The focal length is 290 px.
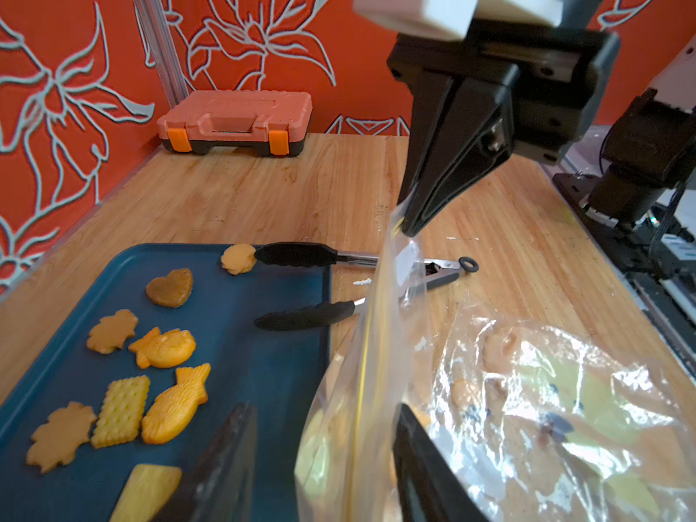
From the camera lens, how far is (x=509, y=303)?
337 mm

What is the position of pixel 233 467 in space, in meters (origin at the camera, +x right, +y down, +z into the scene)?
(-0.028, 0.047, 0.070)

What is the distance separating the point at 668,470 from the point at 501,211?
300mm

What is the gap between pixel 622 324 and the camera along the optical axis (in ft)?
1.066

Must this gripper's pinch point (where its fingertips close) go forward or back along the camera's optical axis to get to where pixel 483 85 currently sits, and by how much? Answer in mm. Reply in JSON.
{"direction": "forward", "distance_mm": 59}

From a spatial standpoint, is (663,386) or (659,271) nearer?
(663,386)

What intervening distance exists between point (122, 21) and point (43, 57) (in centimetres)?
19.4

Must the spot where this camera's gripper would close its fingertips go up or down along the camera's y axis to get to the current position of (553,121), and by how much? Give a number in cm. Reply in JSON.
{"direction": "up", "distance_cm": 11.8}

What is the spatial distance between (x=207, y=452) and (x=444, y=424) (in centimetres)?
22.5

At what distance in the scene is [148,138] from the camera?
57.1cm

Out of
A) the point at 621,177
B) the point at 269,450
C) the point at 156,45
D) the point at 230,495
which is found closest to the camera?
the point at 230,495

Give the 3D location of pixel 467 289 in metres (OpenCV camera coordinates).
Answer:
(0.135, 0.030, 0.347)

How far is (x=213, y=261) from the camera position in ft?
1.162

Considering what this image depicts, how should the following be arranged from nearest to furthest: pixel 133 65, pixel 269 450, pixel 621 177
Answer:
pixel 269 450
pixel 621 177
pixel 133 65

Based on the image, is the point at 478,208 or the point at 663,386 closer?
the point at 663,386

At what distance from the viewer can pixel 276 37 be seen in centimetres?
58.5

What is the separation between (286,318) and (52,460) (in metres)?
0.196

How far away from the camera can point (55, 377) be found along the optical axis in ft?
0.821

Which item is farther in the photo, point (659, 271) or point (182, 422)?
point (659, 271)

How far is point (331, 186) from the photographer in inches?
19.09

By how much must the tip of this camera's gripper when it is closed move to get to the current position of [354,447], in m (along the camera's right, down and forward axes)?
(0.009, 0.009, 0.001)

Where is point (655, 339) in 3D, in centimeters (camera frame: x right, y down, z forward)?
(30.1, 7.2, 31.5)

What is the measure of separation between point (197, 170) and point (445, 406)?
1.676ft

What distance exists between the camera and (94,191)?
452 mm

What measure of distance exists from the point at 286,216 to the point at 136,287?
0.207 meters

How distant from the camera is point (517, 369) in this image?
0.283 metres

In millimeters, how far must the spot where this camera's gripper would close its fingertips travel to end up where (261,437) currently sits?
167
